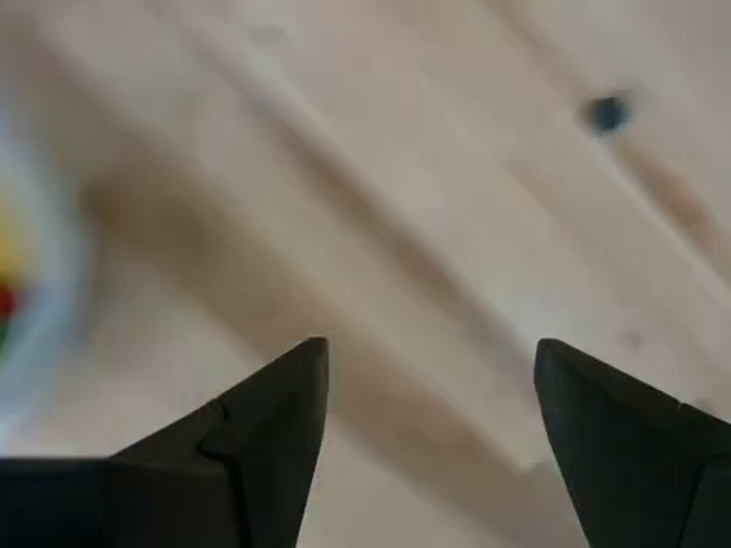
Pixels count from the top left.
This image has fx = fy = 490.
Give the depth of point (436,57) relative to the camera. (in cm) Point (436,57) sits about 20.3cm away.
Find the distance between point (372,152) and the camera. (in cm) Close to 20.7cm.
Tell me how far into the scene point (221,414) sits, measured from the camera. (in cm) It's 6.9cm away.
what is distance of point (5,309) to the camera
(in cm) Point (5,309) sits about 17.5cm away.
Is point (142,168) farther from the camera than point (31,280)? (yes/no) Yes
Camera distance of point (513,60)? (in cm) The camera is 20.5cm from point (513,60).
